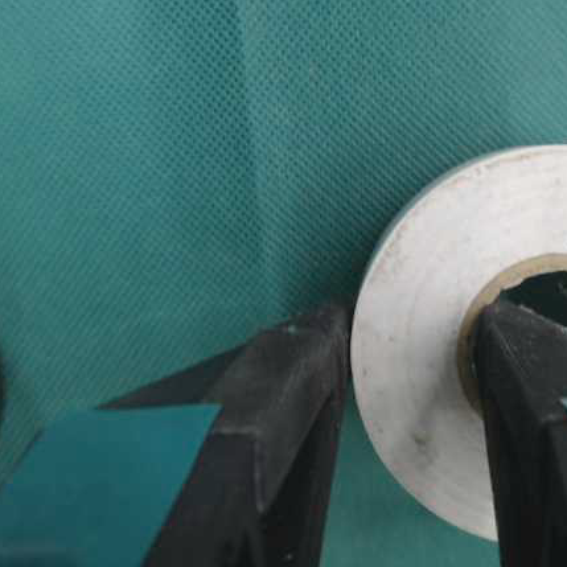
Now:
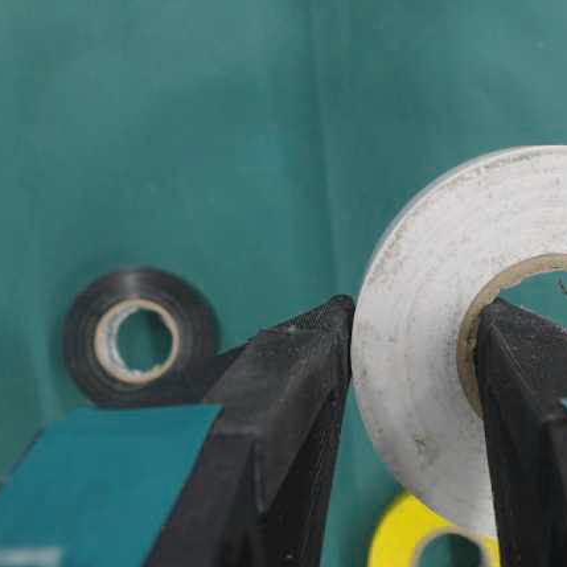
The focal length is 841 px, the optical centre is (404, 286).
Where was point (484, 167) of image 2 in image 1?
moved
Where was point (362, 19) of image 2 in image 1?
out of view
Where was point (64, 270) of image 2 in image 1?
out of view
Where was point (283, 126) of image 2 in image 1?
out of view
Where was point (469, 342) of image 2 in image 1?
moved
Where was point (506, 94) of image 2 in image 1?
out of view
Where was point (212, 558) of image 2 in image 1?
on the gripper
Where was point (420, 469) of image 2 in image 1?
moved
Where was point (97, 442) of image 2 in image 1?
on the gripper
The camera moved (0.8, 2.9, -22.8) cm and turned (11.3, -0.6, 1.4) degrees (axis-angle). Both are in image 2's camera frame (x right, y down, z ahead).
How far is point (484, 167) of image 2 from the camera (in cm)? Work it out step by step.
In image 1: it moved, so can't triangulate
Depth by eye: about 14.4 cm
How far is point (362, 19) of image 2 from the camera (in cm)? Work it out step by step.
In image 1: out of view, so can't triangulate
Depth by eye: about 41.8 cm
